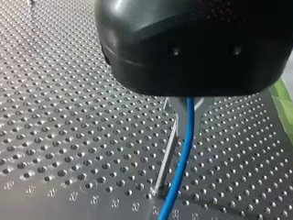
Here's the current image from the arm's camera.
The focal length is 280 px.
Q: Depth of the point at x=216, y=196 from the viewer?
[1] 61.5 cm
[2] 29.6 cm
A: [2]
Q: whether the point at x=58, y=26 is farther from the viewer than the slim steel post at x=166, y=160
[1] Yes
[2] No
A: [1]
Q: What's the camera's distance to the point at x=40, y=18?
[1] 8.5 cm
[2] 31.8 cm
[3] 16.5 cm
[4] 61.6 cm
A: [4]
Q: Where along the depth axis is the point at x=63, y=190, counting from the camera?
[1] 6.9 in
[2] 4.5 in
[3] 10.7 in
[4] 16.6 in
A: [3]
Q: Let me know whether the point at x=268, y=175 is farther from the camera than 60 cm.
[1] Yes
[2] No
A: [2]
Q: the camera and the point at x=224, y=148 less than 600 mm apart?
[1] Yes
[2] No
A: [1]
